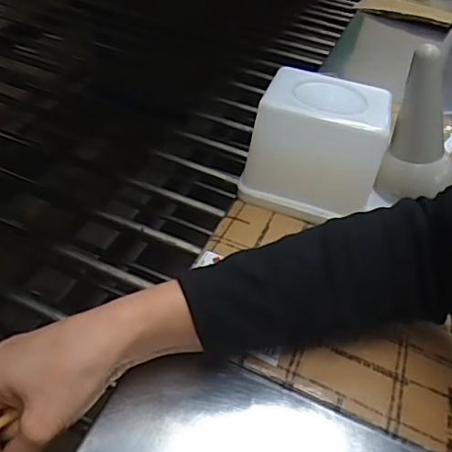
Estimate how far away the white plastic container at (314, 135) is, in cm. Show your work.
Edges: (335, 77), (299, 218)
True span ≈ 13.2 cm
Apparent span = √((335 − 299)² + (218 − 77)²) = 146 px
Focal length ≈ 520 px
Depth = focal length × true span ÷ apparent span = 520 × 13.2 ÷ 146 = 47.0 cm
